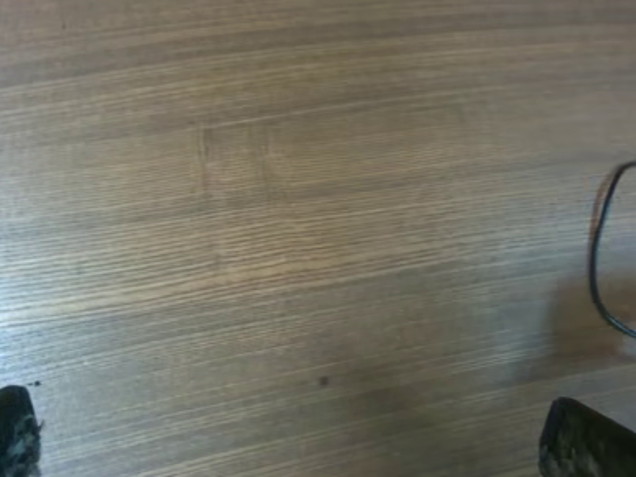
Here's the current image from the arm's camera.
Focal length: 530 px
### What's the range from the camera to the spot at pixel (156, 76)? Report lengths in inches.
12.5

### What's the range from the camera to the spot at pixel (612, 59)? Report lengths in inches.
15.1

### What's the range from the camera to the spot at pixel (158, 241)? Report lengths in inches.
11.8

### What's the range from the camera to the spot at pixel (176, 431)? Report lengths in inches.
11.2

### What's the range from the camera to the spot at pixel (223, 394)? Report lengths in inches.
11.5

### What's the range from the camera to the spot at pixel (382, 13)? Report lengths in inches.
14.0

